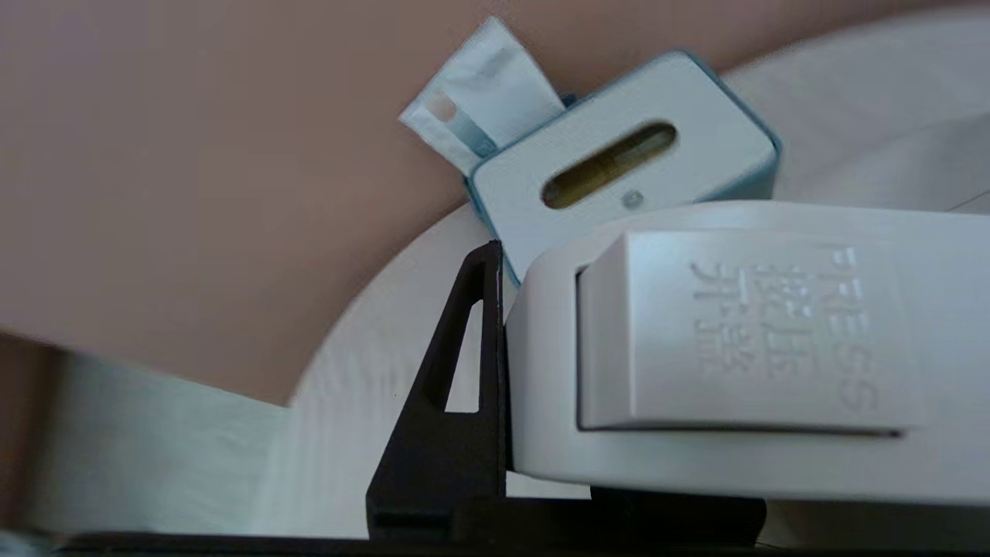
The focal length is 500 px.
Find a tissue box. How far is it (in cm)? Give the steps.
Location: (661, 144)
Opposite edges: (476, 207), (753, 113)
Span in pixels = sqrt((753 - 476)^2 + (207 - 113)^2) = 293 px
Physical span: about 18.3 cm
Distance = focal length * physical span / span in pixels = 500 * 18.3 / 293 = 31.2 cm
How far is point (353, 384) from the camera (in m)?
0.436
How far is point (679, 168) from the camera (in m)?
0.306
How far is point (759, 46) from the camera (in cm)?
43.4
